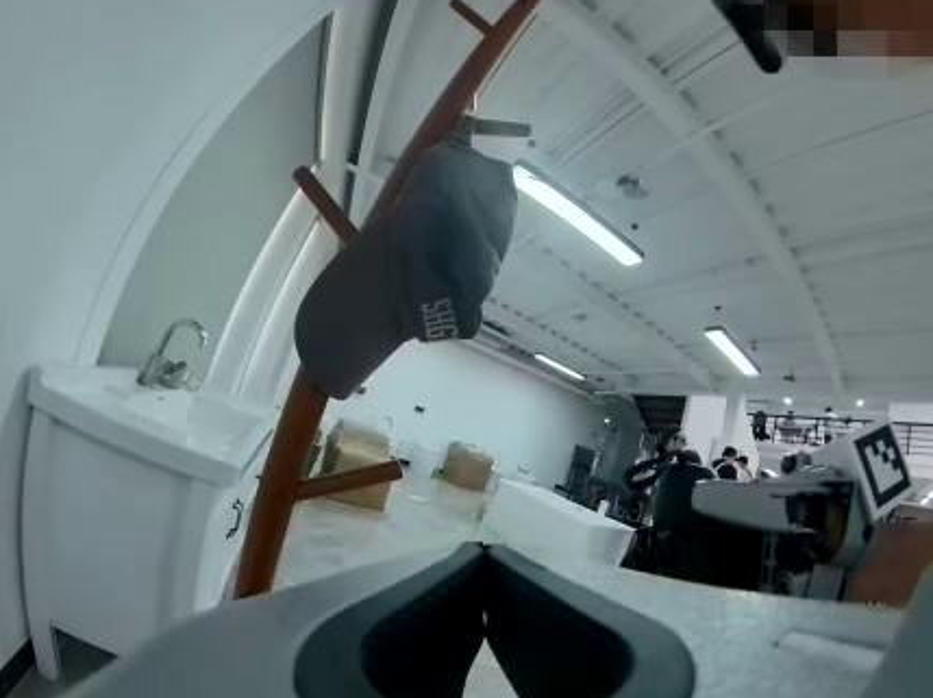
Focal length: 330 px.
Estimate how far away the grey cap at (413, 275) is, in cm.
24.8
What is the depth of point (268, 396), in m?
3.30
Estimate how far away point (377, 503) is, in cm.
299.2
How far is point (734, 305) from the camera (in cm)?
274.7
